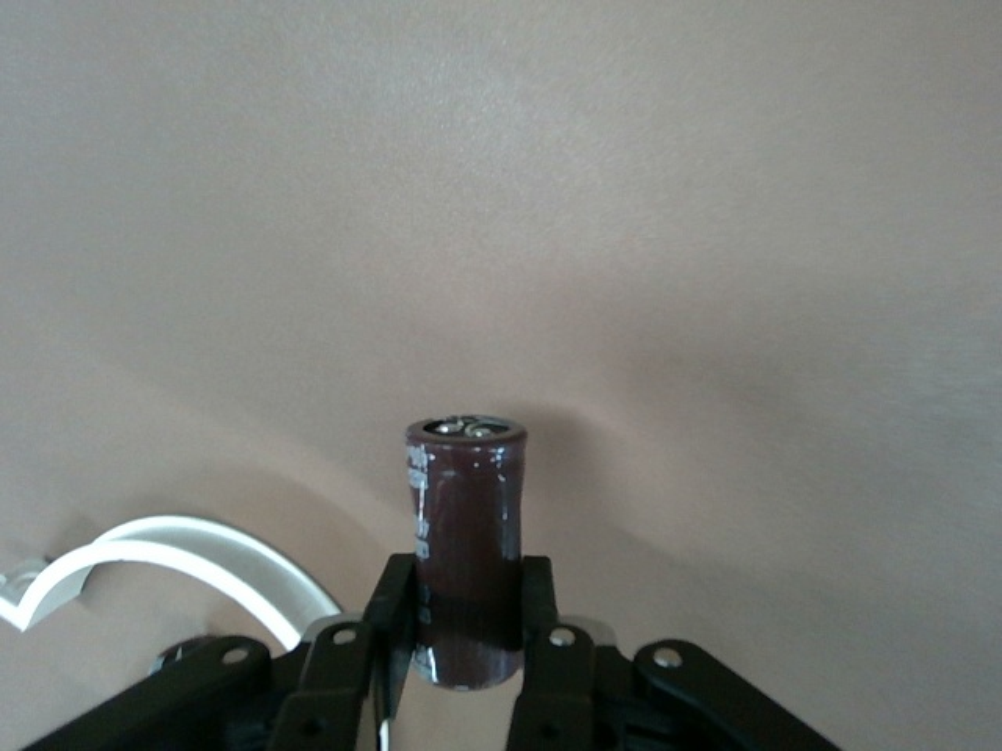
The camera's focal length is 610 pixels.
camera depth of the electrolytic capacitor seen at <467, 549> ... 0.14 meters
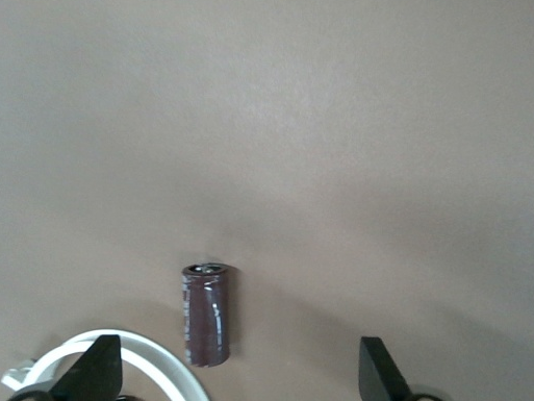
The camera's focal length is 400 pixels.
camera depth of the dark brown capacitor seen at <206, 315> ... 0.26 meters
